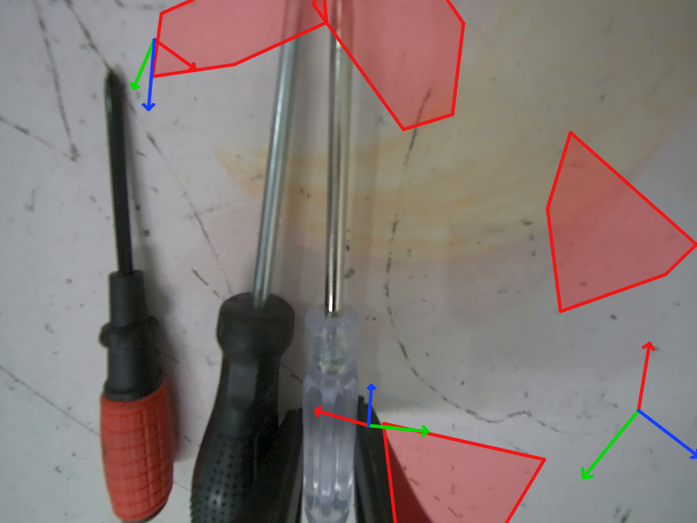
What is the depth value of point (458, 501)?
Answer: Close to 11.7 cm.
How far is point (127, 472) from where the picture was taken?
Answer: Around 8.1 cm.
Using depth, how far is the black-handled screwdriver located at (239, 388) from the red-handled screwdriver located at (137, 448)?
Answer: About 3.8 cm apart.
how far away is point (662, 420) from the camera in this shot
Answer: It's roughly 11.1 cm from the lens.
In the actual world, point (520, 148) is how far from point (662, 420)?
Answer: About 10.5 cm apart.
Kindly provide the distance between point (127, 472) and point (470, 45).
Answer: Roughly 14.4 cm.
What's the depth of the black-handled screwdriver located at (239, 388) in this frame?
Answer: Close to 7.6 cm.
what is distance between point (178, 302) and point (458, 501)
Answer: 12.3 cm or so.
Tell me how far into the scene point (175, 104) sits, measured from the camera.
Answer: It's roughly 7.3 cm from the lens.
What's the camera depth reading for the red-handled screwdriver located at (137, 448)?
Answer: The depth is 8.1 cm.
